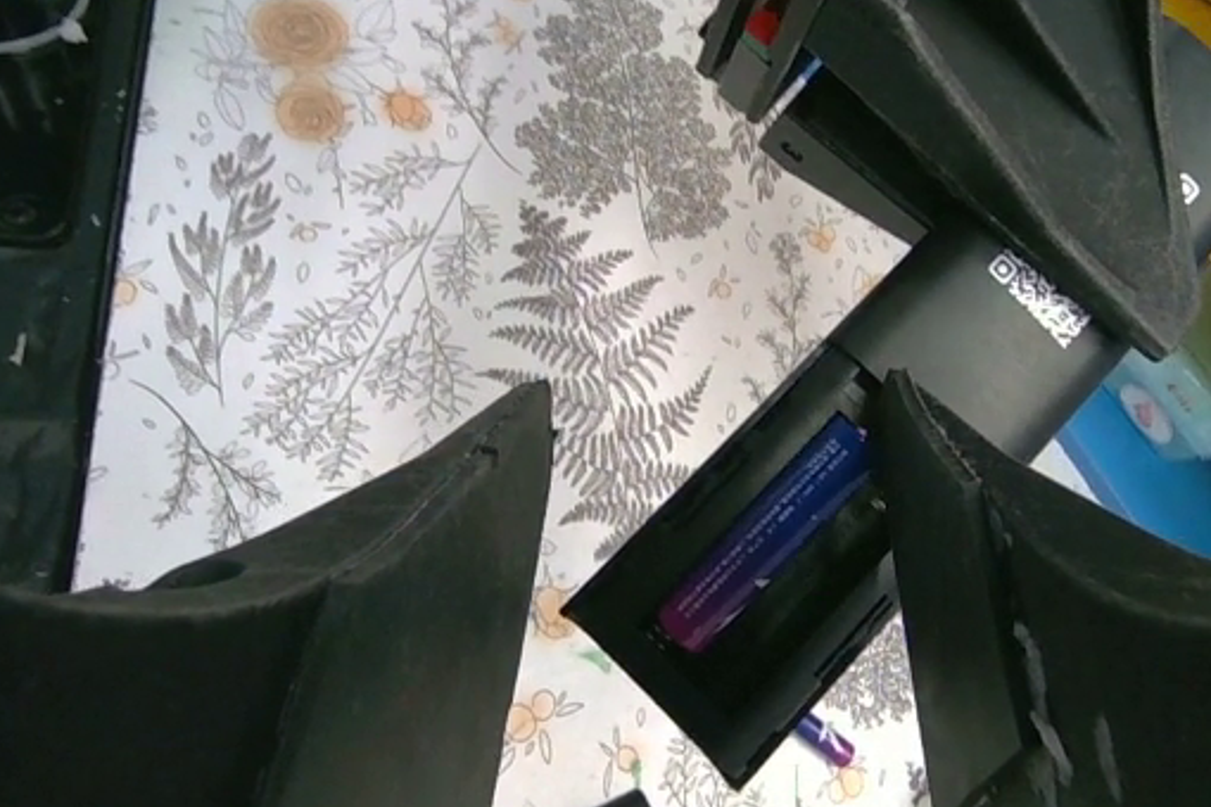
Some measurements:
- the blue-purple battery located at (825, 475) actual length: 1.7 in
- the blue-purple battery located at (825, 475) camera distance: 5.7 in
